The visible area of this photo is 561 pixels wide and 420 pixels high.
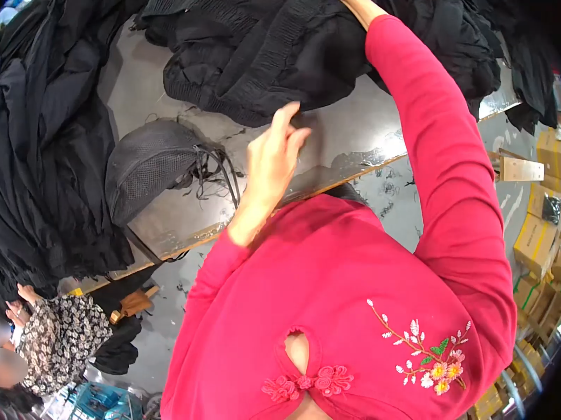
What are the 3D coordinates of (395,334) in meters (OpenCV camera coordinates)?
(0.086, 0.088, 0.120)

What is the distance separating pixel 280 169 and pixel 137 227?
1.245 feet

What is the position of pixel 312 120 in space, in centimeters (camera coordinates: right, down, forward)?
(6.1, -16.6, 37.4)

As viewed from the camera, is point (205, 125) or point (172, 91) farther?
point (205, 125)

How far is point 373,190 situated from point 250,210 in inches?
42.32

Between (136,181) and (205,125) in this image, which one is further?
(205,125)

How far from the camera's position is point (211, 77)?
0.279 m

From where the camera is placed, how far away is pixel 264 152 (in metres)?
0.235

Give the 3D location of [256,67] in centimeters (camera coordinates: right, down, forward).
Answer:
(-2.6, -18.7, 23.6)

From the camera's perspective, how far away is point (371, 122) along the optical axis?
375 mm

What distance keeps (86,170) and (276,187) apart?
389 mm

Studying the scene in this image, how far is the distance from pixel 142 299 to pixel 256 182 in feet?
4.450

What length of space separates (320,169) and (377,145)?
5.14 inches

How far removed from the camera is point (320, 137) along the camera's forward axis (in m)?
0.382

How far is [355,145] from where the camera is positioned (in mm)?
382

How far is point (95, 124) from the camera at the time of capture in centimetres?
32.3

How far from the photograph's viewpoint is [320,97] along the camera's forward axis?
0.920ft

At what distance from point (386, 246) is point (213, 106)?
336 millimetres

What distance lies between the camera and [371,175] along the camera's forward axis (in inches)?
45.16

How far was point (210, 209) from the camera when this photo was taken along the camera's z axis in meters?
0.410

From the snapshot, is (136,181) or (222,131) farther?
(222,131)
